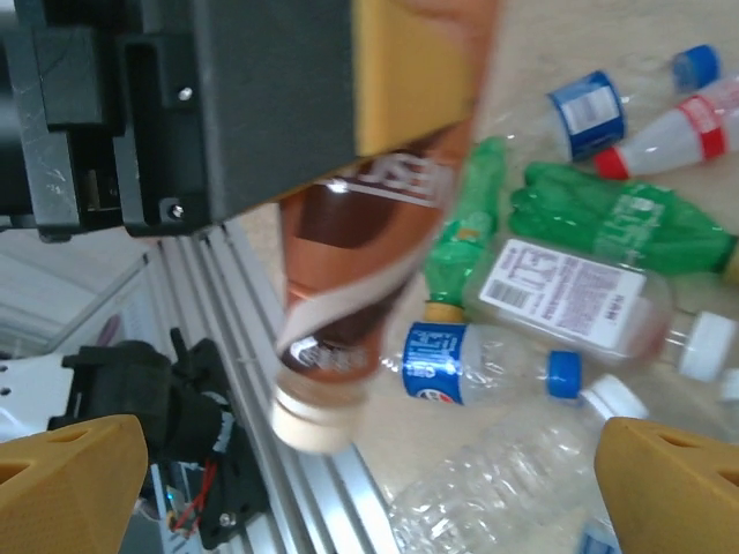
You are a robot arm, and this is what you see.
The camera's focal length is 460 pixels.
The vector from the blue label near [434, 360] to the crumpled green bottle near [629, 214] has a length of 163 millimeters.
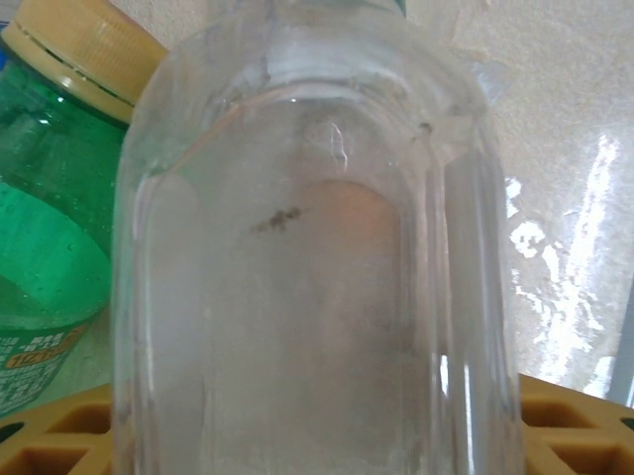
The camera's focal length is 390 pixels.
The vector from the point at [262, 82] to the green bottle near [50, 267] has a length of 67 millimeters.
